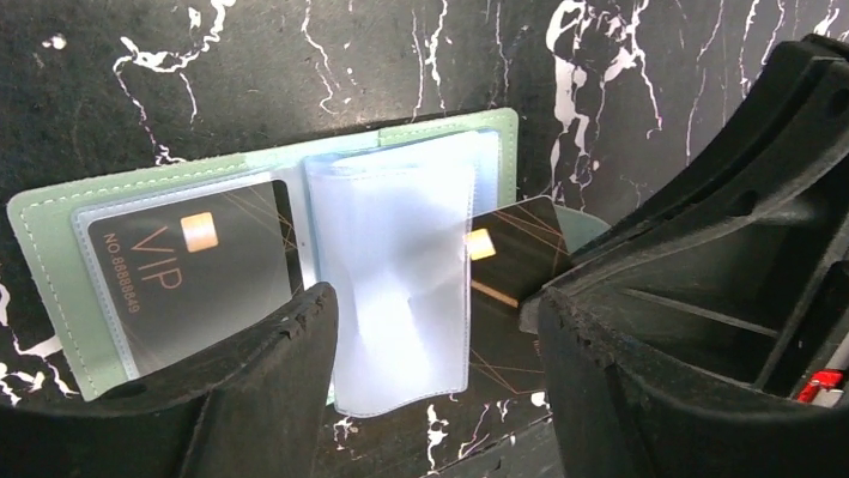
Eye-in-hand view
If a hand at the photo's centre retreats from the dark VIP credit card at [196, 255], does it go left or right? -> Right
If the picture stays fixed, which way must the frame move to put the sage-green card holder at [48, 210] in the centre, left or right? -> Left
